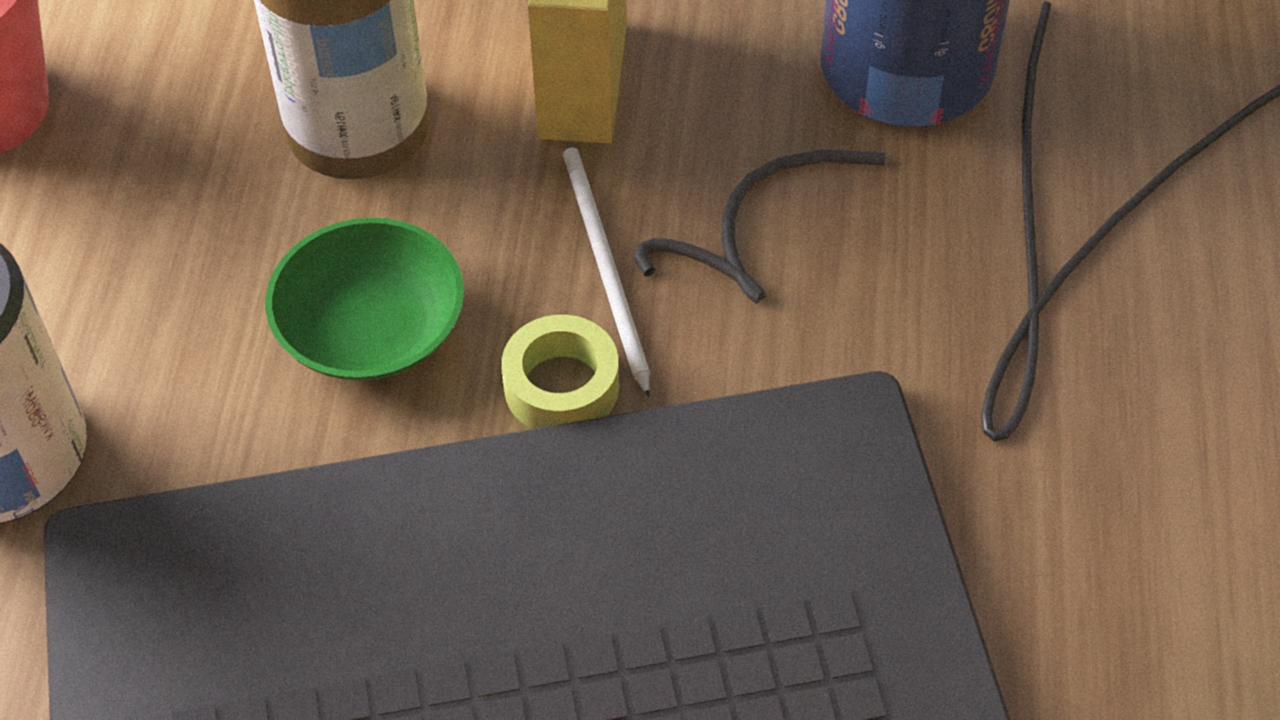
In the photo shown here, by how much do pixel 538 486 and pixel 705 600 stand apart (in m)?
0.085

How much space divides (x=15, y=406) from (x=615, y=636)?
24.6 cm

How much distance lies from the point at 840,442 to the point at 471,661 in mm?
177

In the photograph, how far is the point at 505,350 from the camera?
84.1cm

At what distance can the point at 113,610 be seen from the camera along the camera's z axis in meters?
0.780

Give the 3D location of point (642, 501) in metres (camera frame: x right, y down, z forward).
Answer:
(0.001, 0.057, 0.807)

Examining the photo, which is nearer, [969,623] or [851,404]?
[969,623]

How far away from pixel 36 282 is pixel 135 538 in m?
0.152

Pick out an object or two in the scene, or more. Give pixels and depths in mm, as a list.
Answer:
- pen (607, 269): 880 mm

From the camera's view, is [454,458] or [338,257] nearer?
[454,458]

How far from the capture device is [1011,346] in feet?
2.816

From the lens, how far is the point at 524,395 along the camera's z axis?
32.60 inches

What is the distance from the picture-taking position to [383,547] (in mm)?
796

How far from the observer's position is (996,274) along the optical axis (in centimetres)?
88.6

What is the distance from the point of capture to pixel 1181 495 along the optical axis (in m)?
0.821

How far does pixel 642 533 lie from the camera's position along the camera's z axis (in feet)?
2.620

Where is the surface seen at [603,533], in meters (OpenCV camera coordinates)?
(-0.015, 0.069, 0.799)

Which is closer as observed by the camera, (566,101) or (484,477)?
(484,477)
